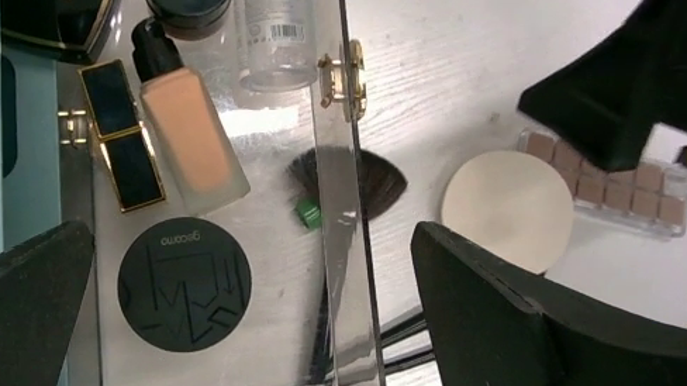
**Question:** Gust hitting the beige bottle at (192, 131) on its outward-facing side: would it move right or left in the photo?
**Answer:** Right.

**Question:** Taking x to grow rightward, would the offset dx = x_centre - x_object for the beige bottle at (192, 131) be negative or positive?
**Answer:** Positive.

